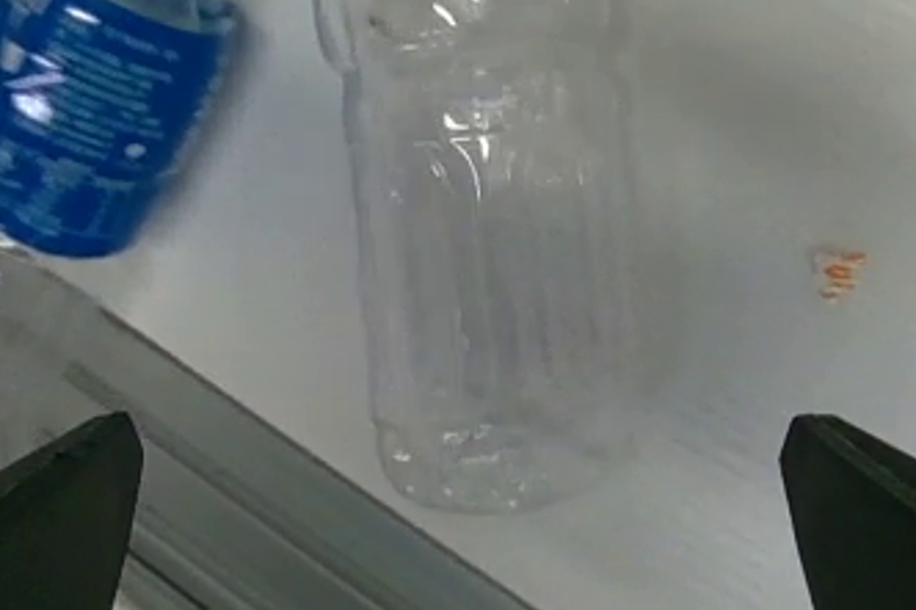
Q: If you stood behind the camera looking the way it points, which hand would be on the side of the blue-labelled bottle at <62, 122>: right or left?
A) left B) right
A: A)
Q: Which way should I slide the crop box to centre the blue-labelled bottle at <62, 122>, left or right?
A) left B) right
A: A)
